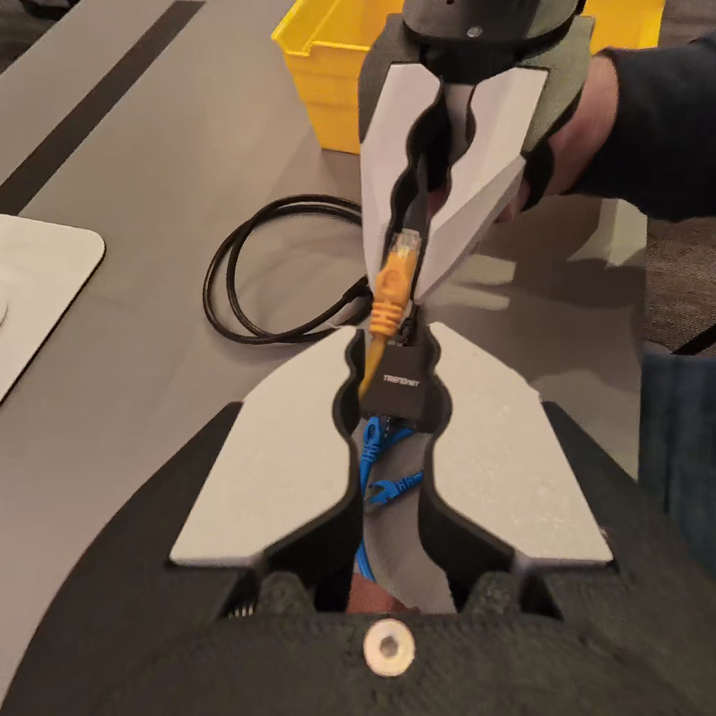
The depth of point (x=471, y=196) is 14 centimetres.
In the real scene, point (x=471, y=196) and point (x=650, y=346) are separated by 109 centimetres, point to point.
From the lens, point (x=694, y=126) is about 21 centimetres away.
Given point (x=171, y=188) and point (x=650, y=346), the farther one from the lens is point (x=650, y=346).
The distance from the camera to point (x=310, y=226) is 38 centimetres.
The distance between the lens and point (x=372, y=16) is 45 centimetres.
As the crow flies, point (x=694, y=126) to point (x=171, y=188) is 42 centimetres.
